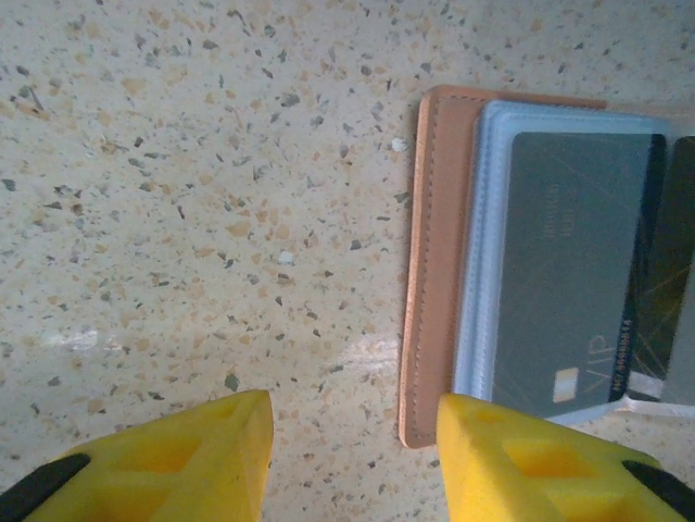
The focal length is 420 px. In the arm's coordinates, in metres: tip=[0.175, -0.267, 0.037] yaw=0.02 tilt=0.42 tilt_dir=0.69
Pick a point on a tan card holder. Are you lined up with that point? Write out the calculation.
Tan card holder: at (450, 109)
Spot straight below the gripper: (321, 363)
Offset right in the picture ~ 0.035 m
Offset up in the picture ~ 0.068 m
Picture right, in the arm's axes = (cos(yaw), sin(yaw)) = (cos(0.02), sin(0.02)) = (1.000, 0.020)
Picture up, in the arm's axes = (-sin(yaw), cos(yaw)) = (-0.020, 1.000)
Move = offset right * picture right + offset up * picture up = 0.035 * (1.000, 0.020) + 0.068 * (-0.020, 1.000) = (0.034, 0.069) m
Target = tip + move = (0.175, -0.267) + (0.034, 0.069) = (0.209, -0.198) m
Distance to move = sqrt(0.034**2 + 0.069**2) = 0.077 m
Lined up (within 0.02 m)? 0.077 >= 0.02, so no
